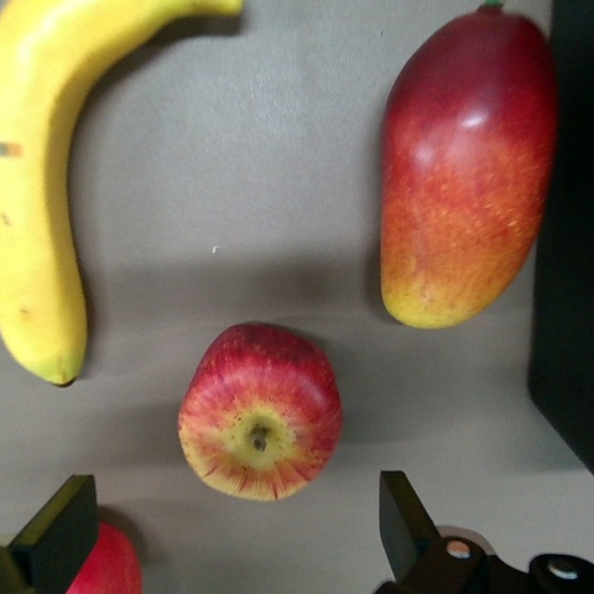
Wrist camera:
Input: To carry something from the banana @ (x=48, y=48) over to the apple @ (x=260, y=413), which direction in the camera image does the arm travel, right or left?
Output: right
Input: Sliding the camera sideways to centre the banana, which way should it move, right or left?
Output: left
